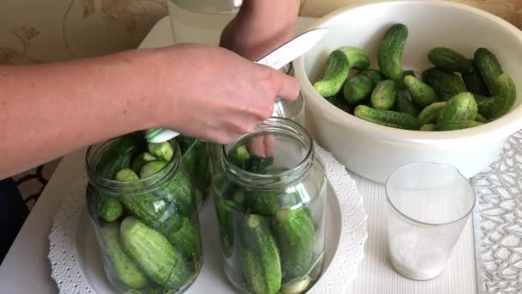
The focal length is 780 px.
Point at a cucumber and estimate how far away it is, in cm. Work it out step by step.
Location: (154, 254)
Opposite edges: (122, 221), (184, 284)
Size in pixels = sqrt((184 - 122)**2 + (284 - 221)**2) = 88 px
Actual size ~ 8.6 cm
Distance = focal length * actual size / size in pixels = 780 * 8.6 / 88 = 76.2 cm
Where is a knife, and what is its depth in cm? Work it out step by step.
Location: (265, 60)
Opposite edges: (147, 141), (327, 29)
Size in pixels = sqrt((327 - 147)**2 + (141 - 29)**2) = 212 px
Actual size ~ 21.6 cm
Distance = focal length * actual size / size in pixels = 780 * 21.6 / 212 = 79.5 cm
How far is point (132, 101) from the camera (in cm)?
65.2
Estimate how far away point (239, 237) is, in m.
0.78
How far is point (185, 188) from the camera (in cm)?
78.6
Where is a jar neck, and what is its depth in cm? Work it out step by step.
Location: (129, 184)
Opposite edges: (87, 170), (175, 173)
Size in pixels = sqrt((175 - 87)**2 + (173 - 170)**2) = 88 px
Actual size ~ 8.4 cm
Distance = focal length * actual size / size in pixels = 780 * 8.4 / 88 = 74.5 cm
